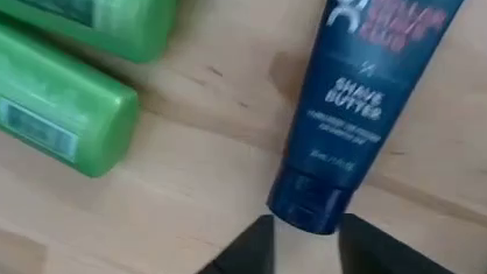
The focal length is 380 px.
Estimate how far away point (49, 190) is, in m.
0.172
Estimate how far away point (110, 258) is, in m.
0.179
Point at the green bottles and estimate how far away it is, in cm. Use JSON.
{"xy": [23, 86], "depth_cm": 13.0}
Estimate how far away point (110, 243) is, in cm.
17.7
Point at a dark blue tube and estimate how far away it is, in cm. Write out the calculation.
Pixel: (374, 81)
Edges: (311, 53), (403, 105)
Apparent span = sqrt((403 - 311)^2 + (105 - 53)^2) = 106 px
Real span ≈ 3.4 cm
Distance from the camera = focal length * real span / apparent span = 380 * 3.4 / 106 = 12.2 cm
